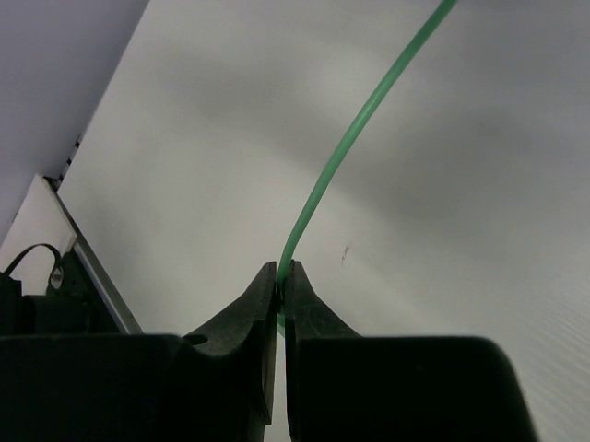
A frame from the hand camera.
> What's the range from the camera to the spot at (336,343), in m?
0.033 m.
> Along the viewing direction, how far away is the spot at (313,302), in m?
0.099 m.
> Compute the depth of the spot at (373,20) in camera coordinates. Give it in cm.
26.8 cm.
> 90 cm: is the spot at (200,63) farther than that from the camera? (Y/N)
N.
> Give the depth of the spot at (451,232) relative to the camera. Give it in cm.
21.1 cm.
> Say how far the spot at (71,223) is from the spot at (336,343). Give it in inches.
20.9 in.
